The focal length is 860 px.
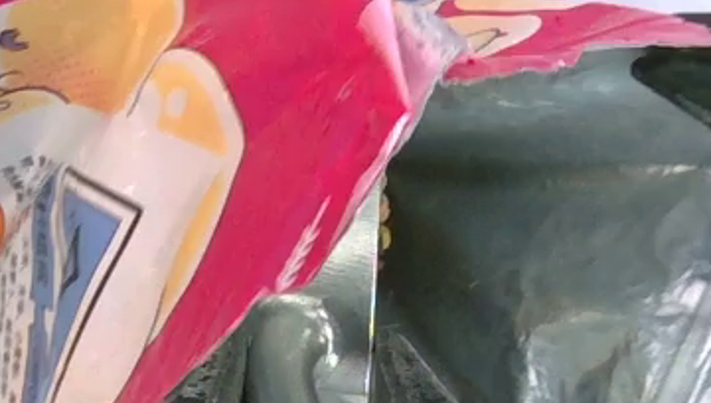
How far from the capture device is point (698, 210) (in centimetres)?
25.0

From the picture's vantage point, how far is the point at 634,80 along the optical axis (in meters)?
0.203

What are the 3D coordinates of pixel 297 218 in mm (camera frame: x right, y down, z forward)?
(-9, 3, 125)

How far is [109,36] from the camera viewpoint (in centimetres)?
16.4

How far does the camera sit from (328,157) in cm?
12.4

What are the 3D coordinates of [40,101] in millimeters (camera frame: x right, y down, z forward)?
(-68, -21, 181)

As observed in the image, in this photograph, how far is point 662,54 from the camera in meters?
0.200

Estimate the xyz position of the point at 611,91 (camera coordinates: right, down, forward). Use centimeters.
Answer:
(6.5, -2.8, 22.4)

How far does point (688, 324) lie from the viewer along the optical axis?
0.824 ft

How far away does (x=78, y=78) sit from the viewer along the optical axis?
174 millimetres

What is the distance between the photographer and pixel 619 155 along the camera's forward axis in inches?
9.78

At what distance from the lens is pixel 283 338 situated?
4.99 inches
